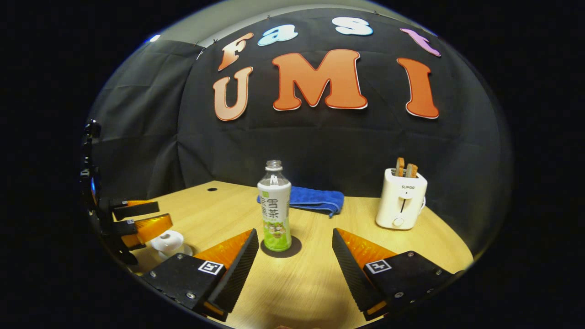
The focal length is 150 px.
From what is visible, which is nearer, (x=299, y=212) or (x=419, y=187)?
(x=419, y=187)

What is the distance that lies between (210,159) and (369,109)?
2.760 feet

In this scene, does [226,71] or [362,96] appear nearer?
[362,96]

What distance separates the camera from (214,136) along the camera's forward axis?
71.2 centimetres

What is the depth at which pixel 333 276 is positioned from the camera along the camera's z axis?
0.191m

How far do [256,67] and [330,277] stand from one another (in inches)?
34.78

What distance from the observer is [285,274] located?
0.670 feet

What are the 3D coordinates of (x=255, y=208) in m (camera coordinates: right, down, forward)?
(-0.131, 0.157, 0.483)

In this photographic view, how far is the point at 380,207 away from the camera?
0.346 metres

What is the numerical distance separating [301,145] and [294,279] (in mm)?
482

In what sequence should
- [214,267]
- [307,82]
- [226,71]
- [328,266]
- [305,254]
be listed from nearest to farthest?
[214,267] < [328,266] < [305,254] < [307,82] < [226,71]

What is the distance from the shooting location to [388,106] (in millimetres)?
383

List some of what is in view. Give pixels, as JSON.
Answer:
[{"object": "water bottle", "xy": [274, 210]}]

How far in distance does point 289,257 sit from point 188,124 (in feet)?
3.477

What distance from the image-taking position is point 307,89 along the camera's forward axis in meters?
0.471

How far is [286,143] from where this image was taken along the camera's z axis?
1.868ft

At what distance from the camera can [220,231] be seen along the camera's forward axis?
13.10 inches

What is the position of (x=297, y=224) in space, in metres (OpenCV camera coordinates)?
(0.012, 0.177, 0.385)
